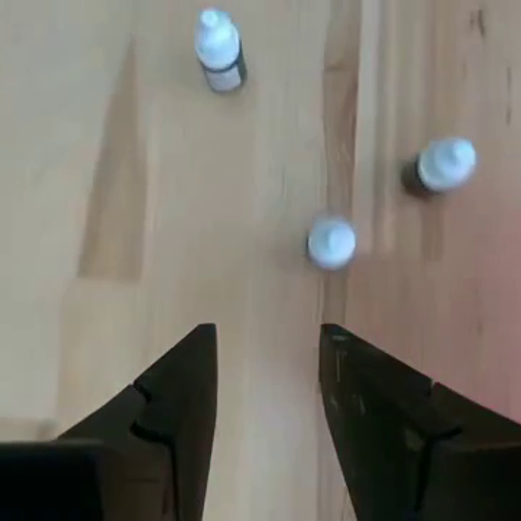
- To set a sponge in the same half of the image as the stray bottle at (440, 171), should the robot put it in the right or left half?
- right
- Sweeping left in the camera image, does the gripper travel toward or away from the stray bottle at (440, 171)?
- away from
- Once the picture is rotated 180 degrees, which would have the larger top-origin y pixel value, the white-capped bottle at (217, 44) or the stray bottle at (440, 171)?
- the white-capped bottle
